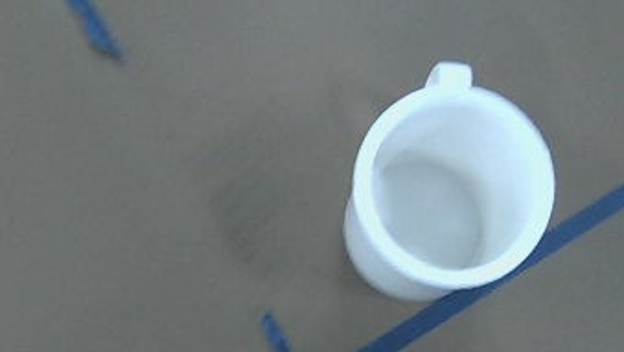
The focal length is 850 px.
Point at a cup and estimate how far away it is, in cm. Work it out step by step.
Location: (450, 205)
Endpoints: (363, 276), (524, 115)
Apparent span = sqrt((524 - 363)^2 + (276 - 115)^2) = 228 px
Real span: about 9.5 cm
Distance = focal length * real span / apparent span = 850 * 9.5 / 228 = 35.4 cm
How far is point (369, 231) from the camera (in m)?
0.32
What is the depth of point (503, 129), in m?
0.33
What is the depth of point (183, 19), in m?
0.39
